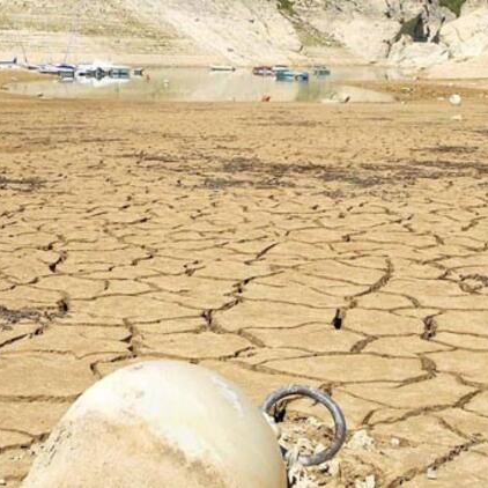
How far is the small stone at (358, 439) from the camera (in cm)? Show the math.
Edge pixels: (348, 439), (373, 439)
Actual span ≈ 7.4 cm
Span in pixels = 373 - 348 = 25 px
Focal length ≈ 970 px
Distance from the camera = focal length * actual span / span in pixels = 970 * 7.4 / 25 = 287.1 cm
